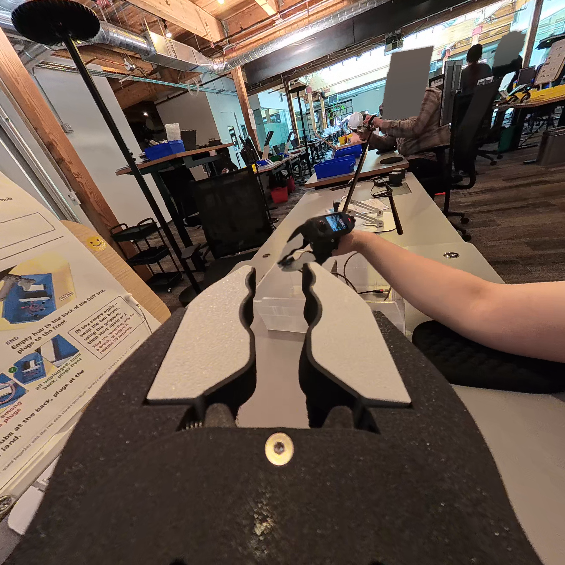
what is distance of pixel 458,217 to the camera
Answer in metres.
2.355 m
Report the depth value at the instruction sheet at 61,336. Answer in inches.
11.7 in
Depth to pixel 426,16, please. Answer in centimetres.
427.6 cm
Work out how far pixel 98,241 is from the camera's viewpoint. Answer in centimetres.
37.1 cm
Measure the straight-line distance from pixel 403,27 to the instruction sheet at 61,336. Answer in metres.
7.531 m
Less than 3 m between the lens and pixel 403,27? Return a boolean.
False
